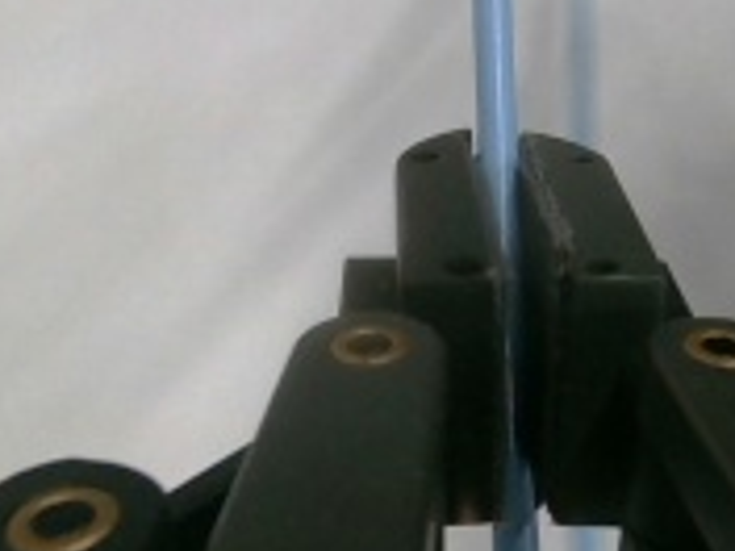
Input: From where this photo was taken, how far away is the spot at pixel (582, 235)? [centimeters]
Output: 9.3 centimeters
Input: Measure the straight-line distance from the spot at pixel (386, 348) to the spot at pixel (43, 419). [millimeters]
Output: 121 millimeters
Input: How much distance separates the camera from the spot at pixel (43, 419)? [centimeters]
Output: 18.2 centimeters
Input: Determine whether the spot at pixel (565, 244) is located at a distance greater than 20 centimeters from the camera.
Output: no
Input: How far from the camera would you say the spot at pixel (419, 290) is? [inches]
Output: 3.5 inches
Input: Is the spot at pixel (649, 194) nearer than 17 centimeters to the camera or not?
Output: no
